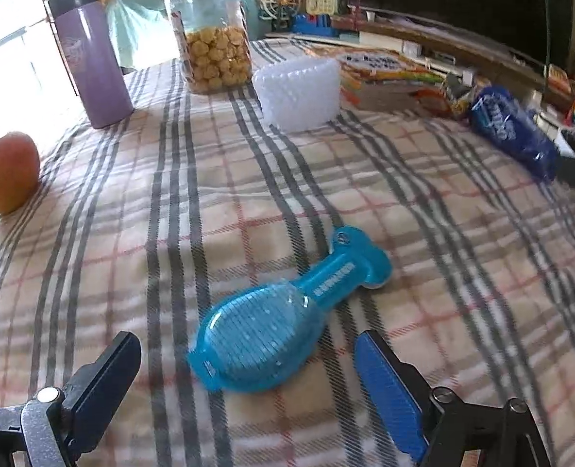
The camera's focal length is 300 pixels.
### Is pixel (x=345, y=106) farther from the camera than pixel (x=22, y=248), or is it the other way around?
pixel (x=345, y=106)

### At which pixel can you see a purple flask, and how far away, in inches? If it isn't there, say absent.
(x=92, y=55), 9.8 inches

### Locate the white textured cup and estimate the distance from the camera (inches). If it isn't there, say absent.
(x=298, y=91), 9.0 inches

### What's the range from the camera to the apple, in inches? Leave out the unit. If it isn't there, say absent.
7.4

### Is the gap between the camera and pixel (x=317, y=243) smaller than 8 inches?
yes

